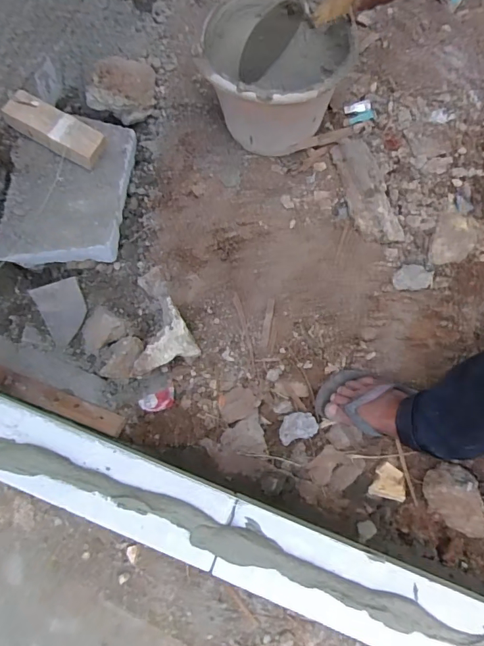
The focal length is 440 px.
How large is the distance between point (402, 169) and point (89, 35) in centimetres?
65.8

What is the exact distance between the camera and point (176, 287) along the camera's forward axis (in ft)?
2.824

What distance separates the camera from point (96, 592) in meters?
1.405

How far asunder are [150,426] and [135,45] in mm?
751

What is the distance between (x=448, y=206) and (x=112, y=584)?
1.452 meters

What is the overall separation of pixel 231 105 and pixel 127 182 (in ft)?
0.865

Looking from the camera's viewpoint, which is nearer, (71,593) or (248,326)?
(248,326)

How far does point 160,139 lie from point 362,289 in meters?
0.485

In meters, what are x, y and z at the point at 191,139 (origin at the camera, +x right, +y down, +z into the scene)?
(-0.093, -0.339, 0.806)

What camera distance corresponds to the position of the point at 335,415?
799 millimetres

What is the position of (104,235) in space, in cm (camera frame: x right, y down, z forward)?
(-25.4, -16.2, 81.1)

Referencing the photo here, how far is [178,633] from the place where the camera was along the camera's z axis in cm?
135.3

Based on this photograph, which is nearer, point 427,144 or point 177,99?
point 427,144

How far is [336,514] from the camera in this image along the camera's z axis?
2.567 ft

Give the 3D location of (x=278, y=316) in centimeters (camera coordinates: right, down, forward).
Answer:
(6.9, -1.3, 82.7)

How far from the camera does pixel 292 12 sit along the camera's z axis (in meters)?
0.616

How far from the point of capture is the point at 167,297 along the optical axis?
0.846 meters

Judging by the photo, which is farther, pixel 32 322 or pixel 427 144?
pixel 32 322

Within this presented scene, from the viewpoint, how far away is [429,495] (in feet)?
2.549

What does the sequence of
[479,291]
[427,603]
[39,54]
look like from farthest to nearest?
[39,54]
[479,291]
[427,603]

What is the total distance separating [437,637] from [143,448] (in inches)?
20.32

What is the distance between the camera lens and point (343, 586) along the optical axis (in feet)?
1.817

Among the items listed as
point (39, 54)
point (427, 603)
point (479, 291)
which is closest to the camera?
point (427, 603)
